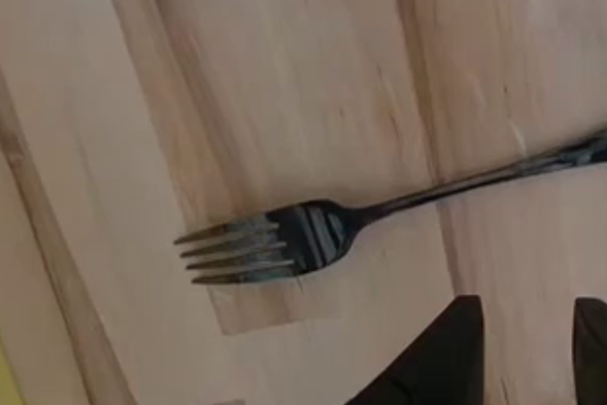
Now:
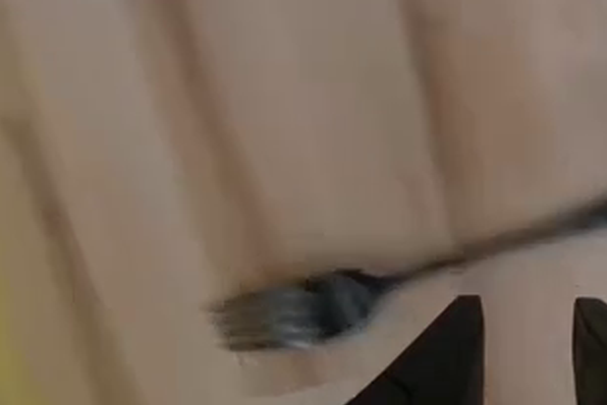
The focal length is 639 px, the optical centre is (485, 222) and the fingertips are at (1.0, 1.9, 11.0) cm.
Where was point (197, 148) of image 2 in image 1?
[163, 73]
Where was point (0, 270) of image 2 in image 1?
out of view
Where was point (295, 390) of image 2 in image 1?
[269, 326]
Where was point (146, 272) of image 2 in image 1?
[113, 204]
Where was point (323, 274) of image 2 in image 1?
[296, 205]
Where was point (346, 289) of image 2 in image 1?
[322, 223]
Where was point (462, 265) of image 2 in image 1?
[440, 199]
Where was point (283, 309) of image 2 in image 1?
[256, 242]
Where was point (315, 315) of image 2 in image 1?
[289, 249]
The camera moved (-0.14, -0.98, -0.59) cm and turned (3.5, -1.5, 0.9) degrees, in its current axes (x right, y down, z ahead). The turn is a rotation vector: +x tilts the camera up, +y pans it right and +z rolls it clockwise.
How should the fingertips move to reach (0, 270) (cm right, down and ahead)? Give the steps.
In image 1: out of view, so can't triangulate
Depth by eye ≈ 23.3 cm
Right of the camera ≈ -18.0 cm
Down from the camera ≈ 1.8 cm
From the fingertips = (right, down, depth) - fingertips = (-18.0, 1.8, 23.3) - (1.0, 1.9, 11.0) = (-19.0, -0.1, 12.3) cm
Between the fingers? no
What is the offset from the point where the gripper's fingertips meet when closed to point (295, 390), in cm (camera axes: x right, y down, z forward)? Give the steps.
In image 1: (269, 326)
Lens distortion: small
Without the rotation = (269, 326) rotated by (-3.5, 1.5, -0.9) degrees = (287, 369)
Disparity in y = 369 - 390 = -21 px
Pixels from centre = 369 - 222 = 147 px
Depth = (focal length × move down - pixels from centre × move ahead) / disparity = (639 × (-0.98) - 147 × (-0.59)) / (-21) = (-626.22 - (-86.73)) / (-21) = -539.49 / (-21) = 25.7 cm
Right of the camera = (x - centre x) × depth / focal length = (295 - 485) × 25.7 / 639 = -7.6 cm
Down from the camera = (y - centre y) × depth / focal length = (390 - 222) × 25.7 / 639 = 6.8 cm
From the fingertips = (right, down, depth) - fingertips = (-7.6, 6.8, 25.7) - (1.0, 1.9, 11.0) = (-8.6, 4.9, 14.7) cm
Between the fingers? no
